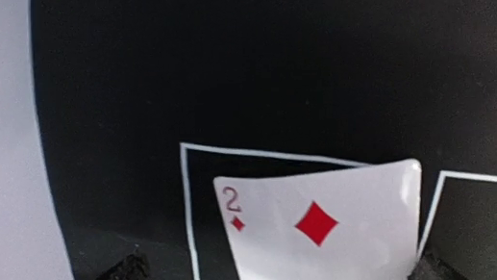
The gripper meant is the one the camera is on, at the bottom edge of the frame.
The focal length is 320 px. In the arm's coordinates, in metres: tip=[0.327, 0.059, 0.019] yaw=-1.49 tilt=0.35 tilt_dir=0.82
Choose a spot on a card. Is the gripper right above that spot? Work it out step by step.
Card: at (323, 242)
Going straight down, the gripper lands at: (287, 268)
Offset right in the picture ≈ 0.012 m
Offset up in the picture ≈ 0.011 m
Picture right, in the arm's axes = (cos(yaw), sin(yaw)) = (cos(-1.49), sin(-1.49)) = (0.081, -0.997)
Picture up, in the arm's axes = (-sin(yaw), cos(yaw)) = (0.997, 0.081)
Move = offset right × picture right + offset up × picture up = 0.012 × (0.081, -0.997) + 0.011 × (0.997, 0.081) = (0.012, -0.011) m
Goal = tip + move = (0.327, 0.059) + (0.012, -0.011) = (0.339, 0.048) m
Distance to move = √(0.012² + (-0.011)²) = 0.016 m
Lined up (within 0.02 m)? 0.016 < 0.02, so yes
